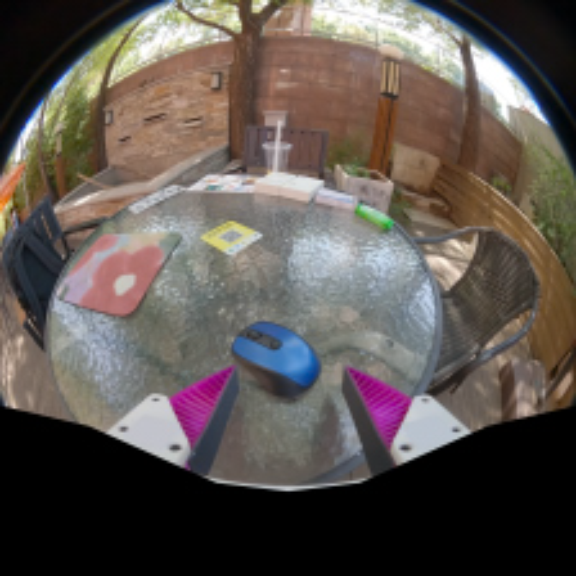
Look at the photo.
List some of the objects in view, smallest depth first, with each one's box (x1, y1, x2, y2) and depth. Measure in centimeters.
blue computer mouse: [231, 321, 321, 399], 20.1 cm
floral mouse pad: [57, 234, 180, 316], 30.7 cm
yellow QR code card: [201, 221, 262, 255], 38.8 cm
green highlighter: [355, 203, 393, 231], 47.8 cm
clear plastic cup: [262, 141, 293, 172], 56.1 cm
black chair: [224, 126, 329, 180], 107.5 cm
wooden planter box: [334, 165, 393, 213], 156.7 cm

